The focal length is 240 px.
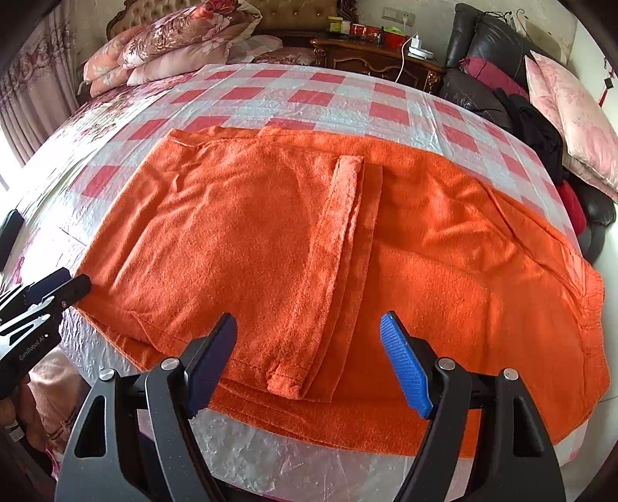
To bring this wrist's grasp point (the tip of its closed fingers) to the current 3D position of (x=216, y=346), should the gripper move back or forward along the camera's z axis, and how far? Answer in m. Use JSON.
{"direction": "back", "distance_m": 0.046}

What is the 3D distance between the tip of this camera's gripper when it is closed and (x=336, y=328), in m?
0.015

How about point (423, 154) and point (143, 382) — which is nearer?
point (143, 382)

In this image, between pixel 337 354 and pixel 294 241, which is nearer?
pixel 337 354

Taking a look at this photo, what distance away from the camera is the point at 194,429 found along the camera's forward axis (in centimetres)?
10.4

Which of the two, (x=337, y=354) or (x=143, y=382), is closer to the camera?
(x=143, y=382)

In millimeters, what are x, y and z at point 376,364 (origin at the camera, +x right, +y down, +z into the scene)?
(37, 62, 122)

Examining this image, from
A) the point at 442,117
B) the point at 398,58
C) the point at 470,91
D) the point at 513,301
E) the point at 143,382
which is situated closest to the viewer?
the point at 143,382

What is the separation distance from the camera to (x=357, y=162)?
18.0cm

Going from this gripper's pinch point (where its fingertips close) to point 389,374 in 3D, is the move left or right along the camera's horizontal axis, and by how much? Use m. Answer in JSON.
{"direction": "right", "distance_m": 0.043}

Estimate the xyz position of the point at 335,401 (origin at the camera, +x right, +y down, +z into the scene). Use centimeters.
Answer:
(1.3, 7.9, 11.2)

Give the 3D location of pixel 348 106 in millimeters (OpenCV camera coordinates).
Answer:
(54, -210, 290)

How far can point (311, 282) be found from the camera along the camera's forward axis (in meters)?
0.144

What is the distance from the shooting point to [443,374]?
6.5 centimetres

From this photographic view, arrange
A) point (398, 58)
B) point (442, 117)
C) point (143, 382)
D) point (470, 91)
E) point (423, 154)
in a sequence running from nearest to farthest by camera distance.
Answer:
point (143, 382) → point (423, 154) → point (442, 117) → point (470, 91) → point (398, 58)

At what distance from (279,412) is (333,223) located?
0.125 meters

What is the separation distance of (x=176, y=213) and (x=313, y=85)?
322mm

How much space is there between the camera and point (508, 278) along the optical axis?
143 mm

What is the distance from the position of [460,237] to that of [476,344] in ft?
0.273

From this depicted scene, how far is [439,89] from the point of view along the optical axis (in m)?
0.757

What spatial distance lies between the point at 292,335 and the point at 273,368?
22mm

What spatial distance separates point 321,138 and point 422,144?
14.4cm

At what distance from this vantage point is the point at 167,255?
151 mm

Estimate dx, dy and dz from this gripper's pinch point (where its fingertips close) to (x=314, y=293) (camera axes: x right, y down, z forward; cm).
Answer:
(0.1, -1.4, 1.1)

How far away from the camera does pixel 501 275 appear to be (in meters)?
0.145

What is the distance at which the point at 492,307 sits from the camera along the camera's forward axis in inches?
5.11

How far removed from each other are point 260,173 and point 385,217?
0.345ft
